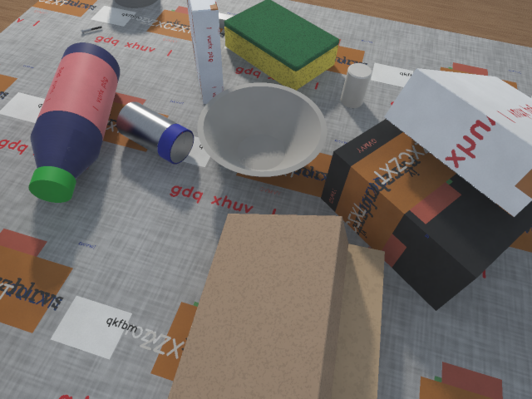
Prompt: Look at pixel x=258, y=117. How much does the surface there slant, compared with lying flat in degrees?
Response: 49 degrees

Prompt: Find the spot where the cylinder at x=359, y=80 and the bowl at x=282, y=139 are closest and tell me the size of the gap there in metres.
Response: 0.056 m

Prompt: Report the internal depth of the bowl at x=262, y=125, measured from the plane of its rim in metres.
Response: 0.033 m

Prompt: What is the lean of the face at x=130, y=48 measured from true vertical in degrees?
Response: 90 degrees

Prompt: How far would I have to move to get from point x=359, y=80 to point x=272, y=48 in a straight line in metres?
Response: 0.096 m

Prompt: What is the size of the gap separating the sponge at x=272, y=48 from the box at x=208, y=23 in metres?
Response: 0.020 m

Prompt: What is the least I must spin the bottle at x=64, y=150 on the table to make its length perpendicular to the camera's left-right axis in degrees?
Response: 5 degrees

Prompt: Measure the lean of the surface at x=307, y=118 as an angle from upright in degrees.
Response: 38 degrees

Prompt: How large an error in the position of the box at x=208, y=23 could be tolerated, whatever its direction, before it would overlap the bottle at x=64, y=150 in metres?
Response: 0.075 m

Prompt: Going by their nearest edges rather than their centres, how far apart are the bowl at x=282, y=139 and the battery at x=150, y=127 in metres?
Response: 0.015 m

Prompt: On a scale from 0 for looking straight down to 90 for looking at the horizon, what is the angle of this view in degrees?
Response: 34 degrees

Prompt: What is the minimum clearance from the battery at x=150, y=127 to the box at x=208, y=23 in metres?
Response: 0.050 m

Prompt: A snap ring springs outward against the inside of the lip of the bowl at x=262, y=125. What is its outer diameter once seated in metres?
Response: 0.098 m

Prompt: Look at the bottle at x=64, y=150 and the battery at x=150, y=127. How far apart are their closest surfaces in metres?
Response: 0.009 m

